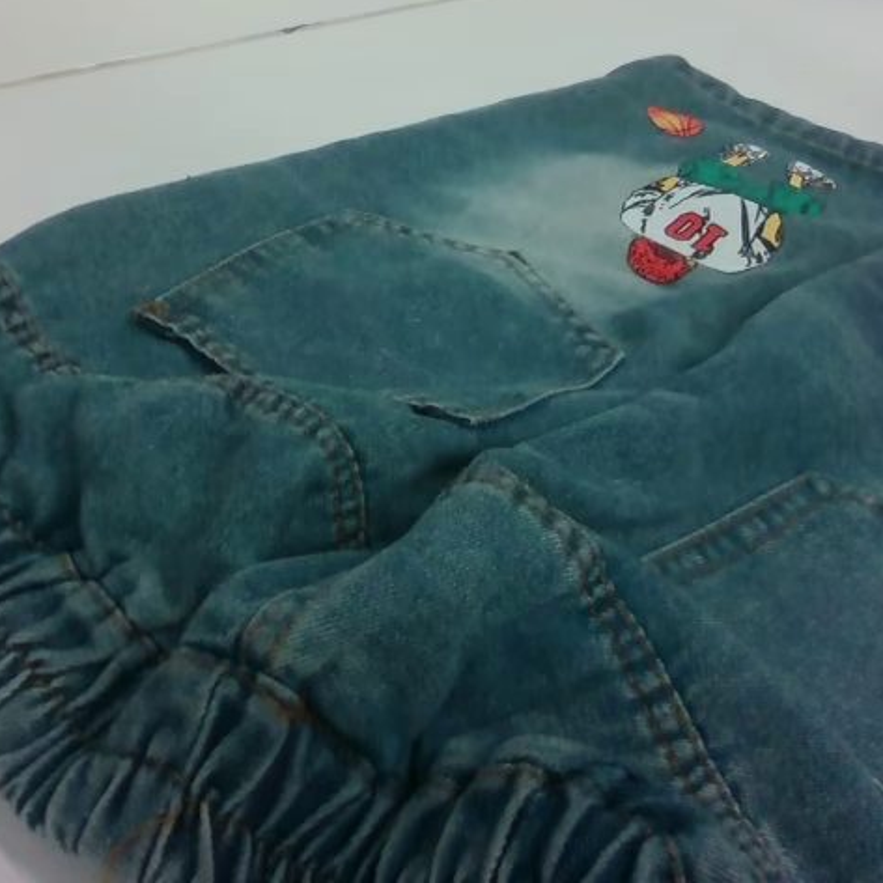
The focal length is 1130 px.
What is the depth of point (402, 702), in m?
0.25
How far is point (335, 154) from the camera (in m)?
0.44
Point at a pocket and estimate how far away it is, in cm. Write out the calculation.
Position in the image: (353, 299)
Endpoints: (205, 272), (617, 363)
Size in the image = sqrt((617 - 205)^2 + (363 - 272)^2) = 422 px
Actual size: about 13.7 cm
Distance from the camera = focal length * actual size / size in the image = 1130 * 13.7 / 422 = 36.7 cm
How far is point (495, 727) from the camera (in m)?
0.25
